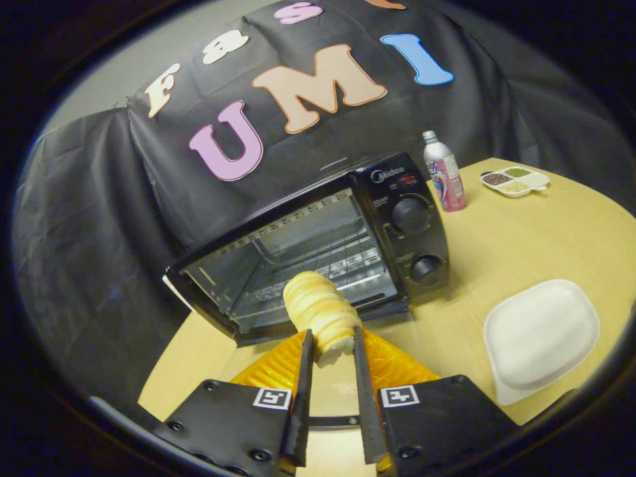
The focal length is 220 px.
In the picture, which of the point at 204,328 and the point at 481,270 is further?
the point at 204,328

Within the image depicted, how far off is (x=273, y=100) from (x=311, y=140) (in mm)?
216

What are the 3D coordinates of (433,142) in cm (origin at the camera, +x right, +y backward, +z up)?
(22.5, -35.0, 22.5)

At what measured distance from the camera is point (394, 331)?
0.23m

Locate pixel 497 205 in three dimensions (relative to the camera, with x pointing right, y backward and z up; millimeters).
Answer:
(377, -340, 88)

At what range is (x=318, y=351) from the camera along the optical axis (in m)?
0.12

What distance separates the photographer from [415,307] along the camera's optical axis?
0.25 metres

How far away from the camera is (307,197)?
0.611ft

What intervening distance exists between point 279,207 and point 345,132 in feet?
1.78

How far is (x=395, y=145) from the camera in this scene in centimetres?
59.3

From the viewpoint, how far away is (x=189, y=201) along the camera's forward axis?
2.706ft

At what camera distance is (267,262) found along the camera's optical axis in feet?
1.48

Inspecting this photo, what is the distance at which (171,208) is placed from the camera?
847 millimetres

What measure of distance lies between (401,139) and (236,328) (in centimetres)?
70.3

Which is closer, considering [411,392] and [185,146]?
[411,392]

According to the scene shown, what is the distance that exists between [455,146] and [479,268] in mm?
554

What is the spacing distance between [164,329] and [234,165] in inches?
29.99

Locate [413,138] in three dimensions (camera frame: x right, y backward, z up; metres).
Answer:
(0.293, -0.569, 0.369)

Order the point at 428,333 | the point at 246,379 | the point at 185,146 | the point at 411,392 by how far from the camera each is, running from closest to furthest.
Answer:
the point at 411,392 → the point at 246,379 → the point at 428,333 → the point at 185,146

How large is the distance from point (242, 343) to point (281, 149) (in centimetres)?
64.4

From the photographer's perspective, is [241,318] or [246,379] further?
[241,318]

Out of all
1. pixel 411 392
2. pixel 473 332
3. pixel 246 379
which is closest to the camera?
pixel 411 392

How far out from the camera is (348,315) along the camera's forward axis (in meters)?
0.15
